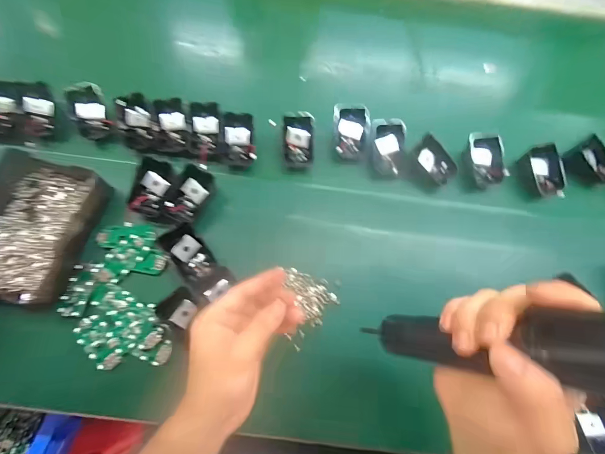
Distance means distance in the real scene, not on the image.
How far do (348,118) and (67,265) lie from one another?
39.3cm

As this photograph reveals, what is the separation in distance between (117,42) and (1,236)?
0.713m

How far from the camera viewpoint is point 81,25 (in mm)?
831

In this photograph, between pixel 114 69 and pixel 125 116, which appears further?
pixel 114 69

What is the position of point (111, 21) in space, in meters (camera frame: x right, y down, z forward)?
(-0.493, -0.531, 0.851)

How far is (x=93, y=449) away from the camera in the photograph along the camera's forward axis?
0.581 meters

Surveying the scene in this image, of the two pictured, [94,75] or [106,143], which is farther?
[94,75]

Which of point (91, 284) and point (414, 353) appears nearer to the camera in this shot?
point (414, 353)

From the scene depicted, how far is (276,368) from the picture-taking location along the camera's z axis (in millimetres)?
373

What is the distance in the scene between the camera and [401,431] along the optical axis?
1.113 feet

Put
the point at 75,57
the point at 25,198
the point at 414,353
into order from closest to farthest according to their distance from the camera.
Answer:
the point at 414,353
the point at 25,198
the point at 75,57

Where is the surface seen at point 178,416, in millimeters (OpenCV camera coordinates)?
(-96, 147, 256)

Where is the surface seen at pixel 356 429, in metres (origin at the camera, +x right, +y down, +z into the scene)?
(0.058, 0.217, 0.352)

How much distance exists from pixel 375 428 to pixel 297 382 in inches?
3.70

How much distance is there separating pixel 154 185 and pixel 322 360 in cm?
29.4

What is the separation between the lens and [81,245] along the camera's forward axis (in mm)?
396

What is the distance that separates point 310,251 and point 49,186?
34.1 cm

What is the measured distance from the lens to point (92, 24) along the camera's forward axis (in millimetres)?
840

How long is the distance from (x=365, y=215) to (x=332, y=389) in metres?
0.231

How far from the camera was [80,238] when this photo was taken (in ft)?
1.288

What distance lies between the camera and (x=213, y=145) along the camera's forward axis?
1.466ft

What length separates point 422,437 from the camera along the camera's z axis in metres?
0.329

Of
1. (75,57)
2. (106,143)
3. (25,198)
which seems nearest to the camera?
(25,198)
